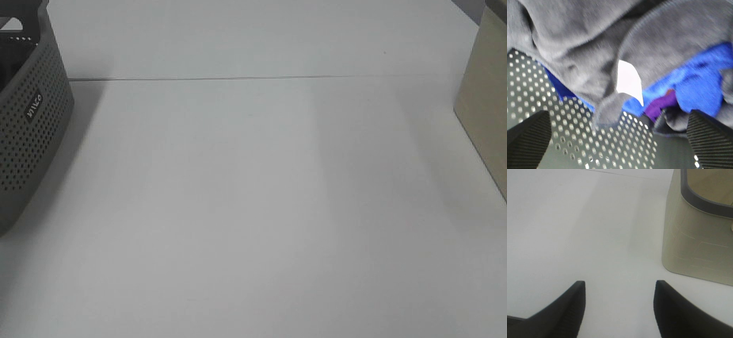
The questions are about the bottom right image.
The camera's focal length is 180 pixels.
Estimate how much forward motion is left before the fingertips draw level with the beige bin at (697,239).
Still 197 millimeters.

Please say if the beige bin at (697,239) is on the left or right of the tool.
Right, no doubt.

